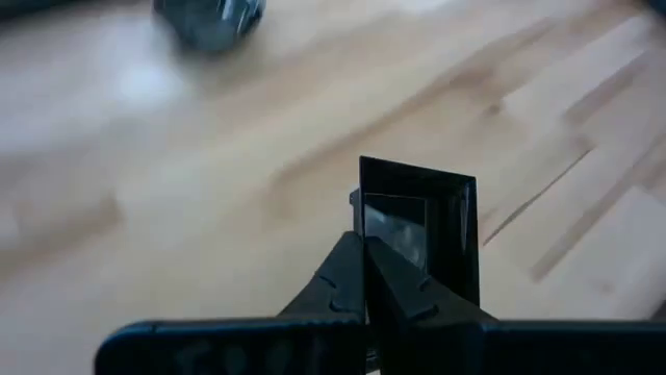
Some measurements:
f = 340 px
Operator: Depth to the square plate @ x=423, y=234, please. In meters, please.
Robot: I'd say 0.137 meters.
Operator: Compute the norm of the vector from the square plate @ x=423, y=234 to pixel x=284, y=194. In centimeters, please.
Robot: They're about 13.2 centimeters apart.
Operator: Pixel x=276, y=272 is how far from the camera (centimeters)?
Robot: About 21.9 centimeters.
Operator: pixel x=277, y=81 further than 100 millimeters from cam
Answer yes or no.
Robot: Yes
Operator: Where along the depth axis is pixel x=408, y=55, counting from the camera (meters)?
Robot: Depth: 0.332 meters.
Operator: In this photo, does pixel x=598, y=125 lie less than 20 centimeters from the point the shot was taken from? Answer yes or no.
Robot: No
